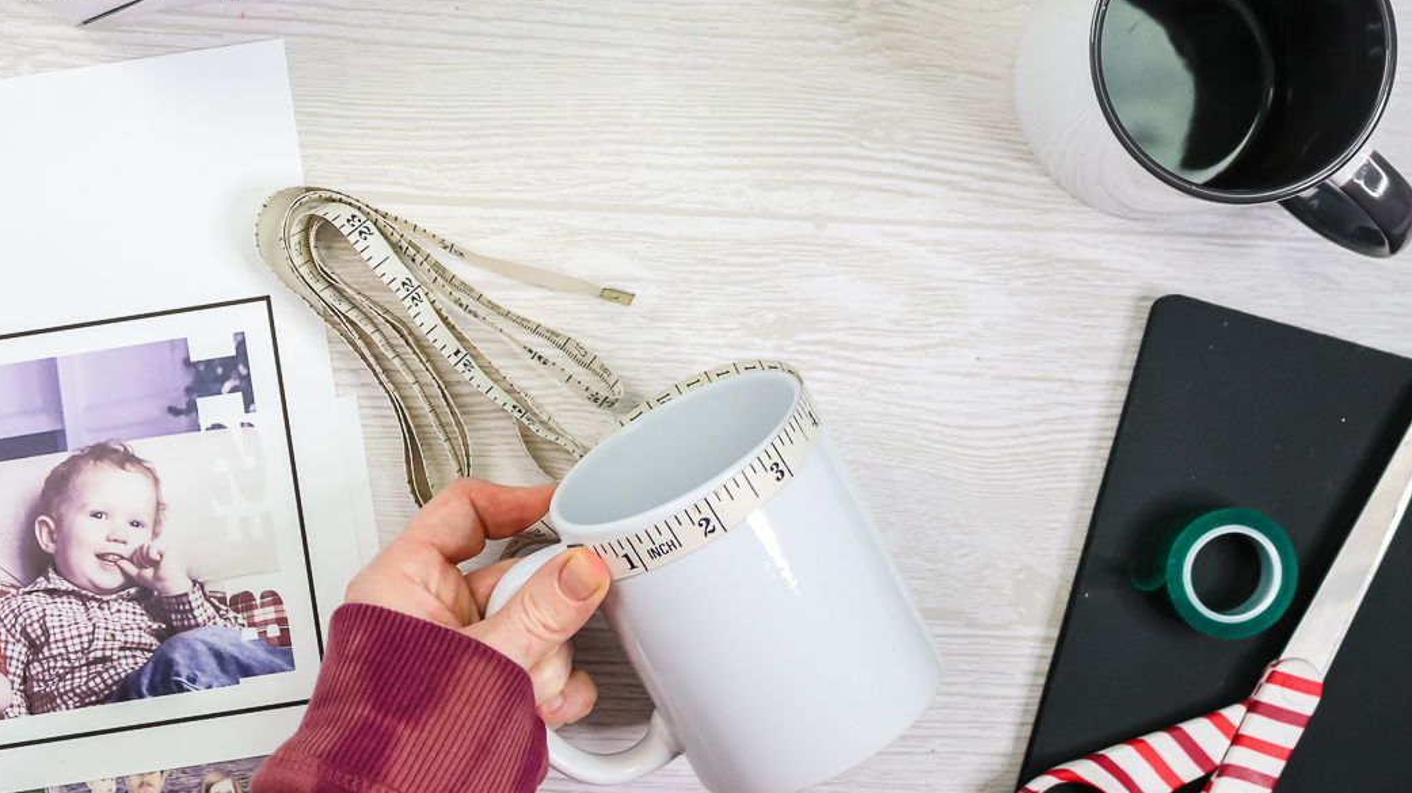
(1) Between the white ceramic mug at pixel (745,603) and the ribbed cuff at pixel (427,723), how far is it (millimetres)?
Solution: roughly 96 millimetres
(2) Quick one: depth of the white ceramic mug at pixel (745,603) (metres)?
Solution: 0.315 metres, roughly.
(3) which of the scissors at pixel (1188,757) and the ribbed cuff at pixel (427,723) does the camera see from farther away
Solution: It would be the scissors.
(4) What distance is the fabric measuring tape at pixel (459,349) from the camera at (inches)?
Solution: Approximately 16.3 inches.
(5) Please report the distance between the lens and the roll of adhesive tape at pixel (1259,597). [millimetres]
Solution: Roughly 393 millimetres.
